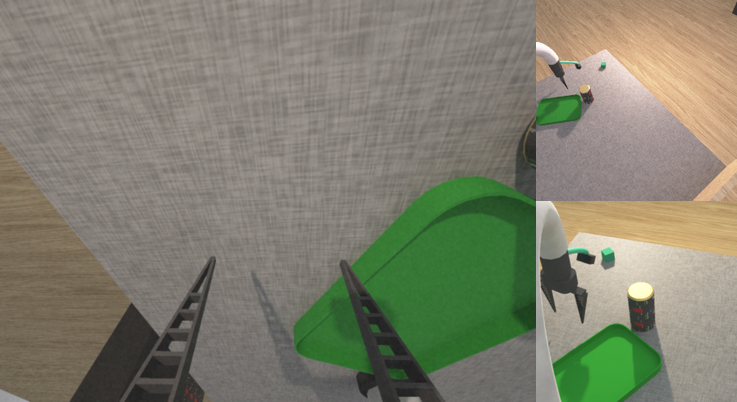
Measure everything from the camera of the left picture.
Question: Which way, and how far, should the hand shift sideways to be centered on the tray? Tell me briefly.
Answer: Probably 15.2 cm right.

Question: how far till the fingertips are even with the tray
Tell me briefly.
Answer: About 2.7 cm.

